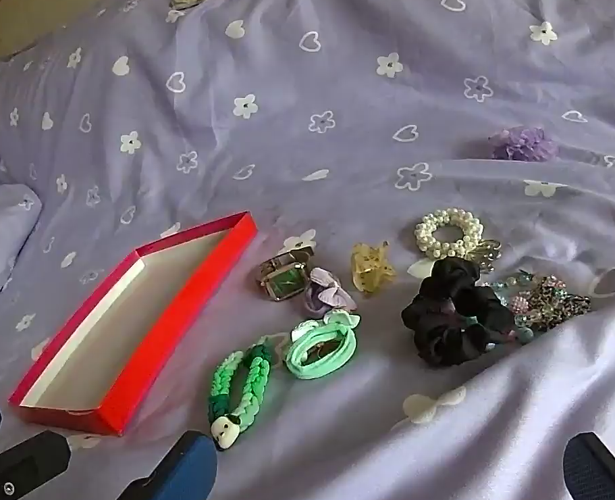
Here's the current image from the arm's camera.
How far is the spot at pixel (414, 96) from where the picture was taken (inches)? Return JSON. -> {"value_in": 23.5}
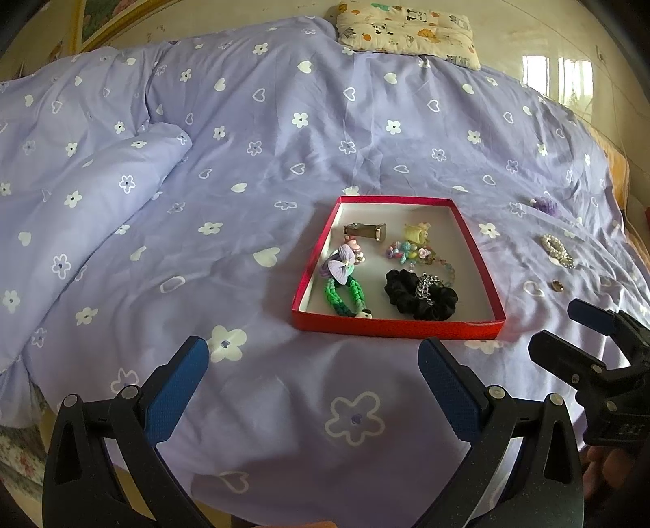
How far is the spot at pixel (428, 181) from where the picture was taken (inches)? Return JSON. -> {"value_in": 19.1}
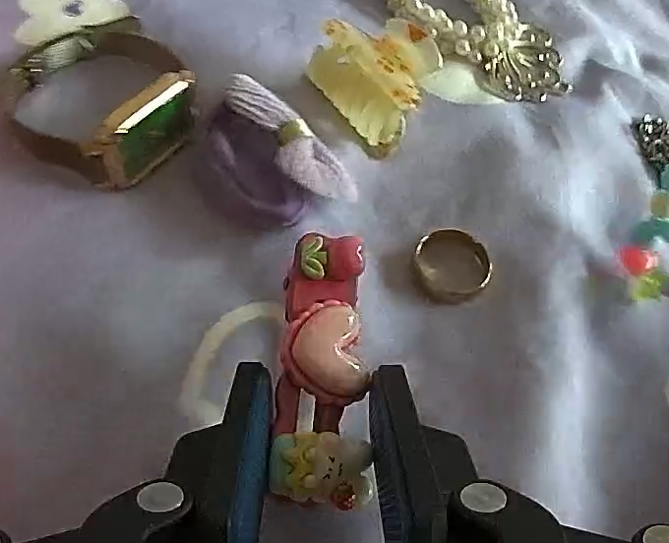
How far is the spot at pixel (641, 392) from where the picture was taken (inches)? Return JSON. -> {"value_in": 6.2}
